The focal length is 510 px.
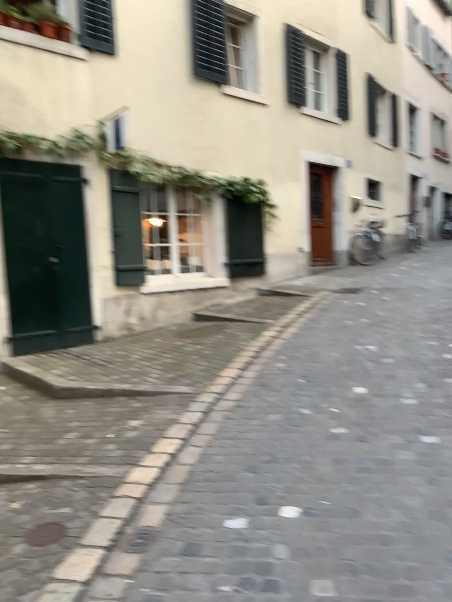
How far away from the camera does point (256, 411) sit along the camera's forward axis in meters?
3.80

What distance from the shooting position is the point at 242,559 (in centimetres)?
220

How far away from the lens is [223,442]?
3.36 metres

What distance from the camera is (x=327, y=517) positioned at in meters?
2.43

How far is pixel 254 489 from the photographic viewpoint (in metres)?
2.75

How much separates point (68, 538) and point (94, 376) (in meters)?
2.50

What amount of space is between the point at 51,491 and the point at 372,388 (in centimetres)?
244

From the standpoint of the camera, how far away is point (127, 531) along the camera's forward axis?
8.11 feet

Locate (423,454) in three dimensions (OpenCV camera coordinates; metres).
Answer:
(1.13, 0.89, 2.91)

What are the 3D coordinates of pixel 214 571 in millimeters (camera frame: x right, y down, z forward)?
(-54, 1157, 2146)

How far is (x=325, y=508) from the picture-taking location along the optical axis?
2502 millimetres

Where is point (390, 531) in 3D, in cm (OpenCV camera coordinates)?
(74, 105, 229)

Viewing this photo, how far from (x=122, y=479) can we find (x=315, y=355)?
8.46 feet

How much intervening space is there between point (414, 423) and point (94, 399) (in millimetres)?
2571

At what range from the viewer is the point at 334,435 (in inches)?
129

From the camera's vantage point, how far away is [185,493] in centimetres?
277

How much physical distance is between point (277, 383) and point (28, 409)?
6.97 ft
